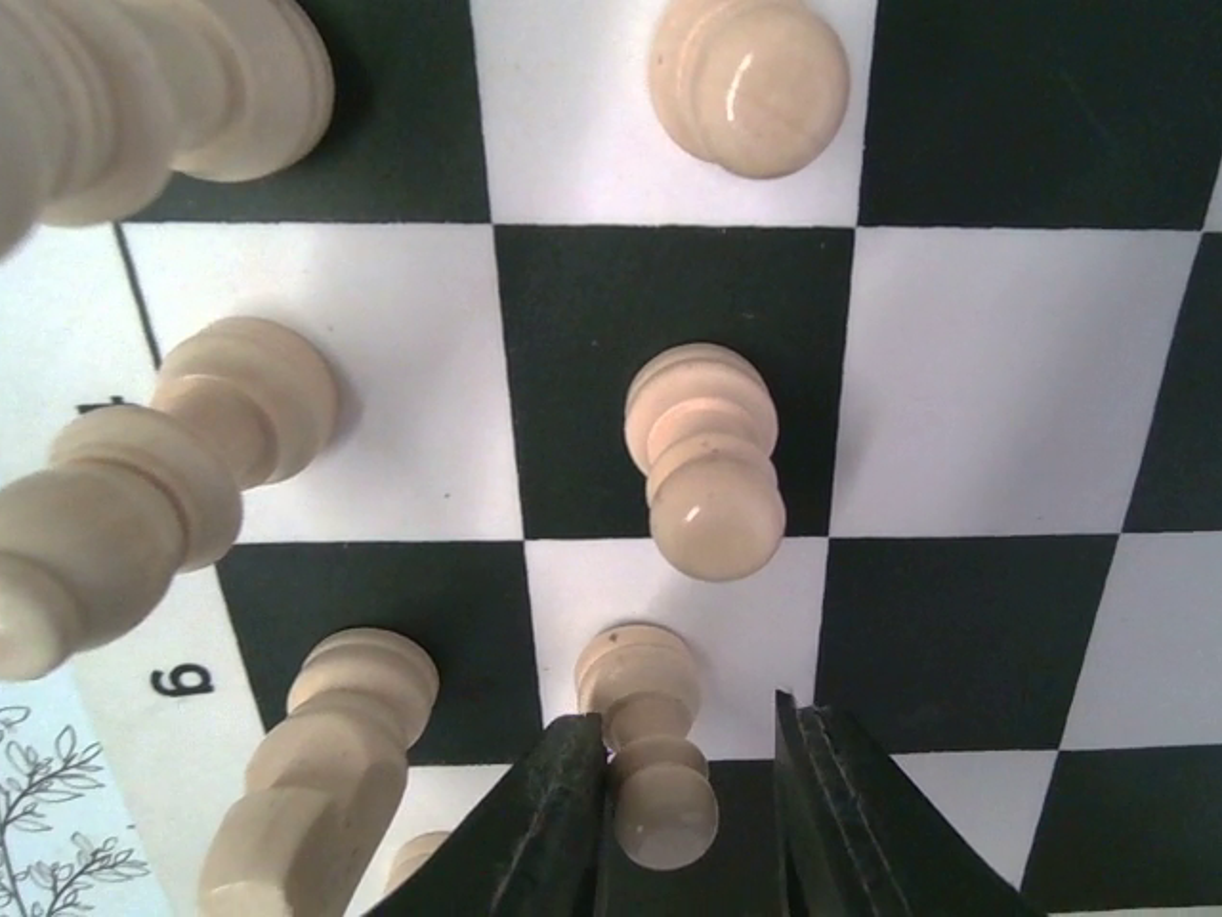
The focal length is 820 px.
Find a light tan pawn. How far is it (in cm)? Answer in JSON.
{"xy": [67, 553], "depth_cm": 5.5}
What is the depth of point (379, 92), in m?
0.076
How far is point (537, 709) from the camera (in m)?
0.111
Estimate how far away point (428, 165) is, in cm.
7.9
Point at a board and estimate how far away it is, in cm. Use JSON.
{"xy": [1102, 304], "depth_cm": 8.9}
